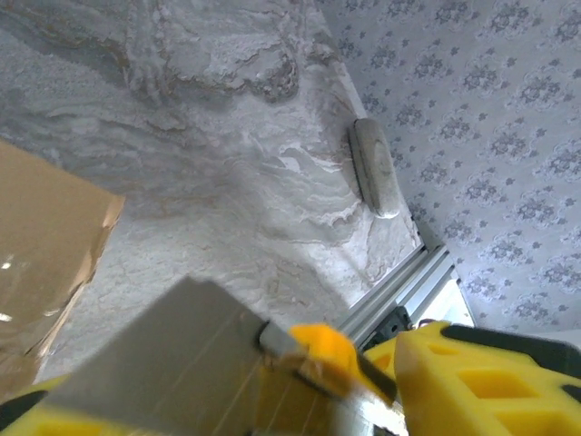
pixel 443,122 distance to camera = 0.619 m
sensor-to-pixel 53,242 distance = 0.123 m
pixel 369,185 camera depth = 0.529 m
